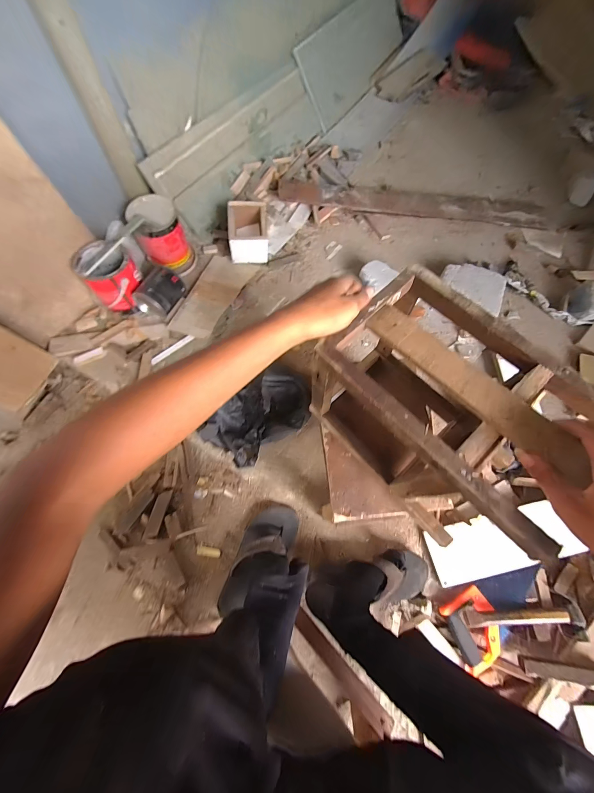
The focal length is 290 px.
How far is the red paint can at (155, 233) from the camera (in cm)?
97.0
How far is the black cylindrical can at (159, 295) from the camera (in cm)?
88.9
